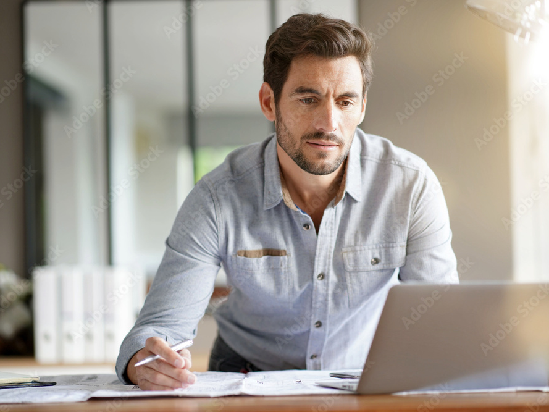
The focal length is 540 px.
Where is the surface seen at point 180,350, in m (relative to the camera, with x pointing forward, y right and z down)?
(1.12, -0.20, 0.30)

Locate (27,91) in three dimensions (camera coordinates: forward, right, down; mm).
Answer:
(2859, -1329, -615)

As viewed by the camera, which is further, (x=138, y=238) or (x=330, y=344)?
(x=138, y=238)

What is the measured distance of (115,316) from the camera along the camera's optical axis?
251cm

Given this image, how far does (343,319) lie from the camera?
1498 mm

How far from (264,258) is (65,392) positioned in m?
0.63

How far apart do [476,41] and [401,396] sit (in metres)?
1.99

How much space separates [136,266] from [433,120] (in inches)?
64.4

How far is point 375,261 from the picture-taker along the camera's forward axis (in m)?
1.45

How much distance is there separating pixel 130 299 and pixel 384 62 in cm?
164

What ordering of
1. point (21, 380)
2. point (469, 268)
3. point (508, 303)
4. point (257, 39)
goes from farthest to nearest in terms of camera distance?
point (257, 39)
point (469, 268)
point (21, 380)
point (508, 303)

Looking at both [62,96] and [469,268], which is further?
[62,96]

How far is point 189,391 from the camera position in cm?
99

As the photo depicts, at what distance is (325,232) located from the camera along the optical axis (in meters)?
1.46

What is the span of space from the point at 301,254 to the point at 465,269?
1188 mm

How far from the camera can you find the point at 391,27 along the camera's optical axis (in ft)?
8.01

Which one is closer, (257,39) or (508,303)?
(508,303)

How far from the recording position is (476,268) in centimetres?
236

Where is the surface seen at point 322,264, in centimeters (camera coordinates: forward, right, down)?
(144, 13, 16)

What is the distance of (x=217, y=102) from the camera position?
9.39ft

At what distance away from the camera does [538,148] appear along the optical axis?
2.55 metres

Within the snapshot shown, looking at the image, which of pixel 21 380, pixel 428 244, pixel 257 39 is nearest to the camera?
pixel 21 380

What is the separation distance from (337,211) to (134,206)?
5.49 feet
